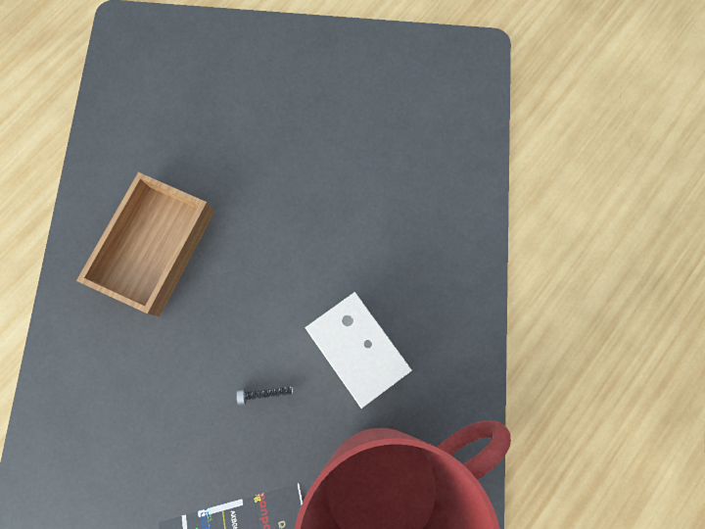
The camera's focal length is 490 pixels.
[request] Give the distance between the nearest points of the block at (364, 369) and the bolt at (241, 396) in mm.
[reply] About 32 millimetres.
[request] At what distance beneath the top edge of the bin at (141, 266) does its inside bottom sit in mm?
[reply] About 19 millimetres.
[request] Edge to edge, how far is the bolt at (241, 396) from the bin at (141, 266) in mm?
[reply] About 82 millimetres.
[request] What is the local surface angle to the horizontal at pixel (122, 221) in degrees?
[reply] About 89°.
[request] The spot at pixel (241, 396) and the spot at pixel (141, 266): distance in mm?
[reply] About 126 millimetres.
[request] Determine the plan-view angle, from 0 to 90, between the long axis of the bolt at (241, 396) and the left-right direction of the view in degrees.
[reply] About 7°.
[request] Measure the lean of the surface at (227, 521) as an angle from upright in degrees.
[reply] About 78°.
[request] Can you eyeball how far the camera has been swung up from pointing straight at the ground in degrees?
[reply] About 12°.
